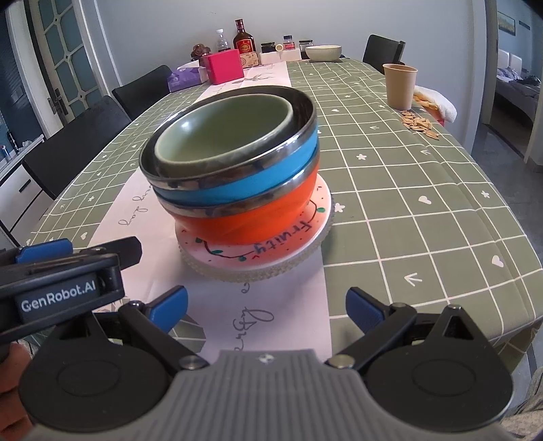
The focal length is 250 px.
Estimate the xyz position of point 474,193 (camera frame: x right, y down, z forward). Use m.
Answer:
(0.247, -0.042, 0.225)

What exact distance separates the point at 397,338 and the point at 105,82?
5.531 ft

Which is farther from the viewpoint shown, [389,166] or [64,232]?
[64,232]

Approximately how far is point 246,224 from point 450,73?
5.064 feet

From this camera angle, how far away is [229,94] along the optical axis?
18.9cm

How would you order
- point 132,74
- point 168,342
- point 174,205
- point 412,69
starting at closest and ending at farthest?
point 168,342
point 174,205
point 412,69
point 132,74

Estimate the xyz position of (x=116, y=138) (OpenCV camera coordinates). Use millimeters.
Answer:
(-417, -250, 589)

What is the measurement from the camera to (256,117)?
17.3 cm

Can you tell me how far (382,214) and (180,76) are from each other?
978 millimetres

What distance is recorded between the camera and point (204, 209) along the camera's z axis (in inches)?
5.43

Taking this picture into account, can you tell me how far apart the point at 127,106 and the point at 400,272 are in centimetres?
93.2

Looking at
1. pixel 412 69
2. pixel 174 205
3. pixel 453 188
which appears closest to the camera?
pixel 174 205

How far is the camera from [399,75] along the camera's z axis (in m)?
0.37

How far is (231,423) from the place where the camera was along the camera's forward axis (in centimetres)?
3.7

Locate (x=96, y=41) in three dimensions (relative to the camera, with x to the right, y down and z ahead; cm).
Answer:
(-96.9, -106.5, 89.8)

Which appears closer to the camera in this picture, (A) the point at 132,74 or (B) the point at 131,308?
(B) the point at 131,308

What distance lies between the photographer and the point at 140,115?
2.328 feet

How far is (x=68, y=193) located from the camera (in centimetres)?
41.8

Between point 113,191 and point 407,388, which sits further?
point 113,191

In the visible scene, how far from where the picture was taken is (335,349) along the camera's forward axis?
0.497ft

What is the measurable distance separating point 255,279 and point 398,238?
0.13 meters

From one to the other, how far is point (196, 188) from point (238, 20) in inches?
46.43

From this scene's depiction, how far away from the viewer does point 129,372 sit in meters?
0.05
